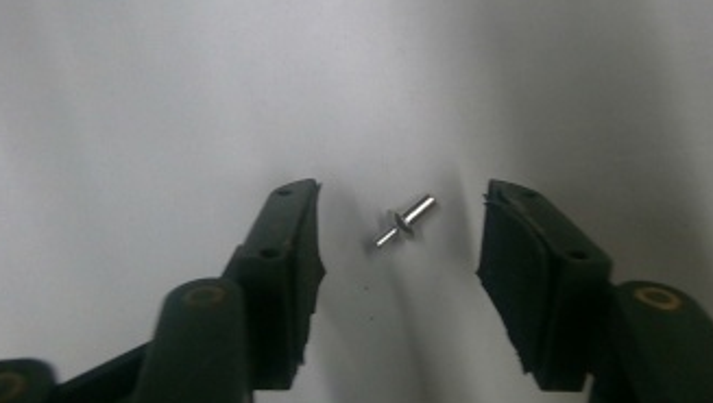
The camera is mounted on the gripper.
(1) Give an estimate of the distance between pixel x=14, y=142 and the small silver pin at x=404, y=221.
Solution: 97 mm
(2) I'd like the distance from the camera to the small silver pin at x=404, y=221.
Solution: 115 mm
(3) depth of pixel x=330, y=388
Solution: 118 mm
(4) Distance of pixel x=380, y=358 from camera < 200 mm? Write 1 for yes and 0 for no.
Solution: 1
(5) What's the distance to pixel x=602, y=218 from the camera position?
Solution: 115 mm
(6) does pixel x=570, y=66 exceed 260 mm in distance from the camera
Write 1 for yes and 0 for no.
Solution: 0
